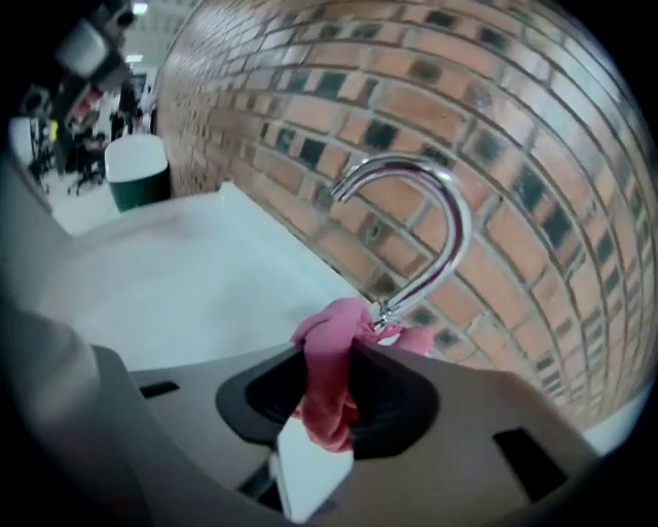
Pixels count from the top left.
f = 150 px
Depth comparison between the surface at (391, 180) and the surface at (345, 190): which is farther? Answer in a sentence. Of the surface at (391, 180) and the surface at (345, 190), the one with the larger depth is the surface at (391, 180).
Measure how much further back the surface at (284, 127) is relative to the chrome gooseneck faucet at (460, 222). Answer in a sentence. Along the optical axis, the surface at (284, 127) is offset behind the chrome gooseneck faucet at (460, 222) by 13.6 cm.
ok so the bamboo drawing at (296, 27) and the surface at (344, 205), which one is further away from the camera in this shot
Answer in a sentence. I'd need a view that shows the bamboo drawing, and this one doesn't.
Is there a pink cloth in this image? Yes.
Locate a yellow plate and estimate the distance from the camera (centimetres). I can't tell, because I don't see any yellow plate.
